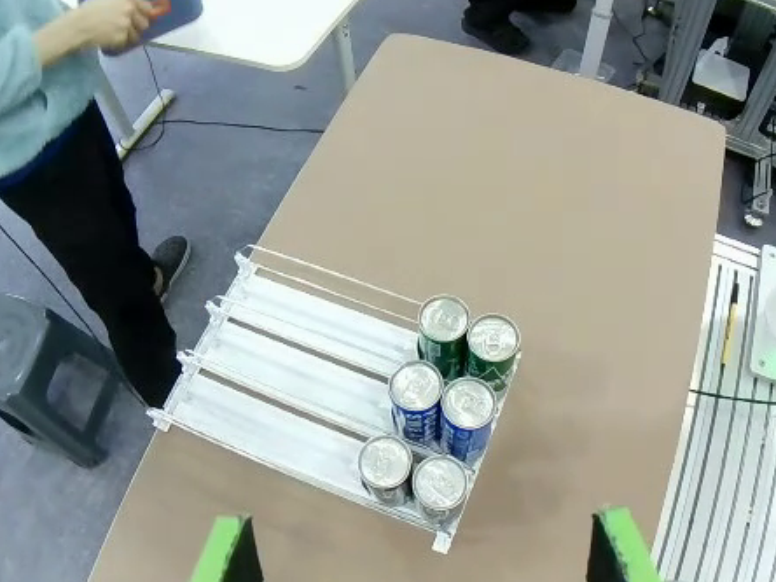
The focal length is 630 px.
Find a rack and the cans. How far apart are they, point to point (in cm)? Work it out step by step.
Rack: pixel (292, 376), depth ≈ 74.0 cm
Cans: pixel (444, 411), depth ≈ 57.6 cm
Gap across the image ≈ 17.7 cm
Depth gap = 74.0 - 57.6 = 16.4 cm
Total distance = √(gap across the image² + depth gap²) = √(17.7² + 16.4²) = 24.1 cm
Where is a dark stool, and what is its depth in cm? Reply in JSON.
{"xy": [41, 376], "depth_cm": 131.3}
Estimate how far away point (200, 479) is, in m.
0.692
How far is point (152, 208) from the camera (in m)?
2.016
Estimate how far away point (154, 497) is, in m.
0.683
